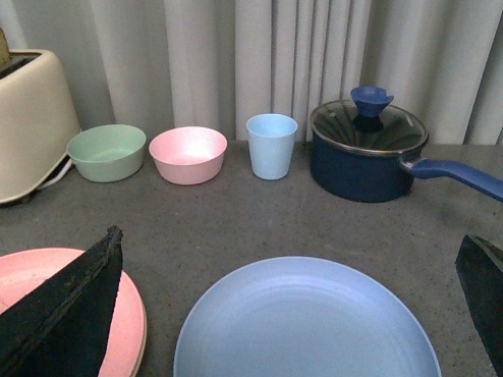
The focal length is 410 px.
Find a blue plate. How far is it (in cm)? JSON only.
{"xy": [304, 328], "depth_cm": 39.0}
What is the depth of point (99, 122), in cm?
75.3
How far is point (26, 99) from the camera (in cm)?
54.7
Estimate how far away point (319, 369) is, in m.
0.355
